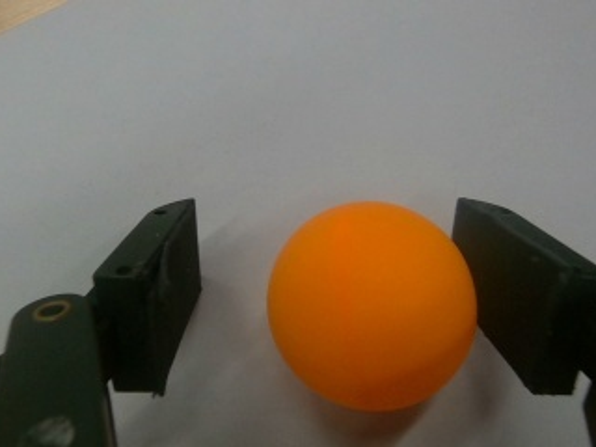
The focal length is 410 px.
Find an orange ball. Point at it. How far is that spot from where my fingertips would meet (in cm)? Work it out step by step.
Where the fingertips would meet: pixel (319, 230), depth ~ 11.2 cm
Orange ball: pixel (373, 306), depth ~ 6.8 cm
Forward = object depth - fingertip depth = 6.8 - 11.2 = -4.4 cm
Right of the fingertips ~ 0.5 cm
Down from the fingertips ~ 1.2 cm
Straight-line distance = sqrt(forward**2 + right**2 + down**2) = sqrt((-4.4)**2 + 0.5**2 + 1.2**2) = 4.6 cm
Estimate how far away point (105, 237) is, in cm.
11.5
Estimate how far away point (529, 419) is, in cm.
9.0
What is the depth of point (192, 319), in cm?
10.3
